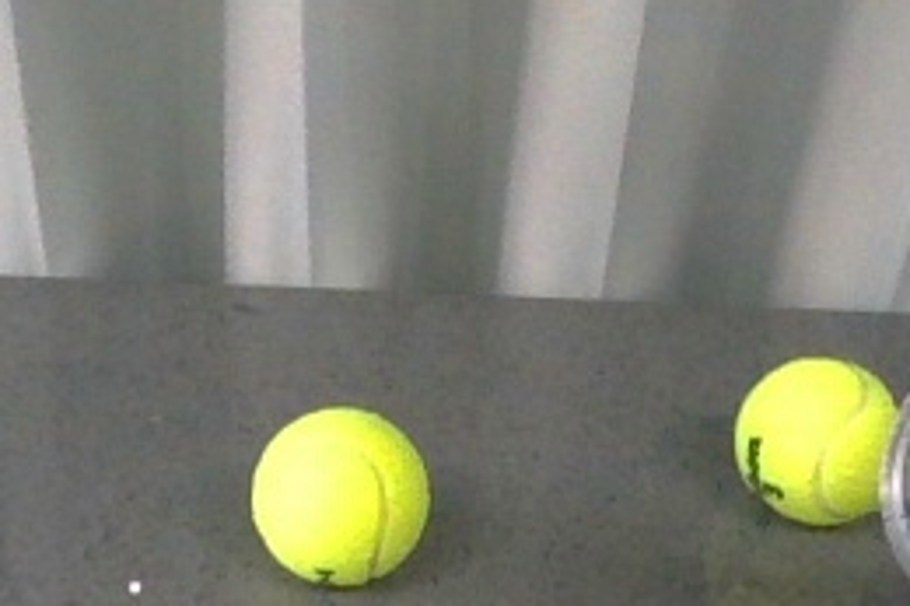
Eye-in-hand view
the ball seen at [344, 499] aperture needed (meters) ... 0.065
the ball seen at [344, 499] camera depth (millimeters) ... 508
